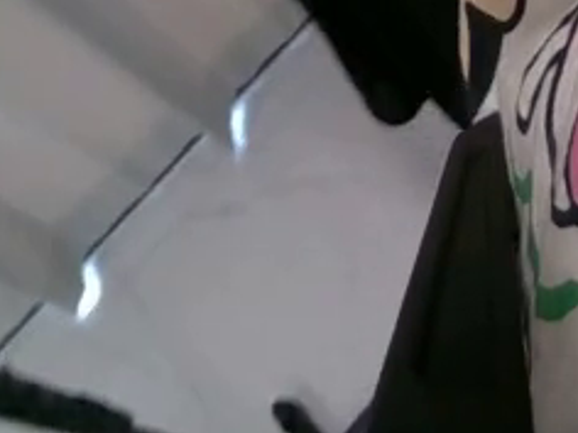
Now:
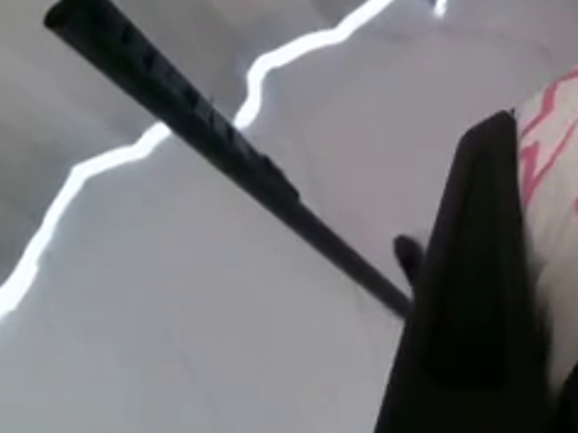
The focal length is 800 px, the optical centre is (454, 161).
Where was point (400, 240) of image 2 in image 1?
[279, 406]
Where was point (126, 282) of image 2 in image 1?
out of view
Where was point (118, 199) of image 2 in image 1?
out of view
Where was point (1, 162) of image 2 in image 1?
out of view
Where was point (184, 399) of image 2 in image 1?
out of view
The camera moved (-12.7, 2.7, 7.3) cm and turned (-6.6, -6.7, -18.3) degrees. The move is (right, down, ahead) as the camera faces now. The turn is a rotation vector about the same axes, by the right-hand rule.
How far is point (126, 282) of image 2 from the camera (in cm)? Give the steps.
Match in image 1: out of view, so can't triangulate
Depth: about 132.8 cm
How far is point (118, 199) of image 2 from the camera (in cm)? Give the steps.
Match in image 1: out of view, so can't triangulate
Depth: about 142.9 cm
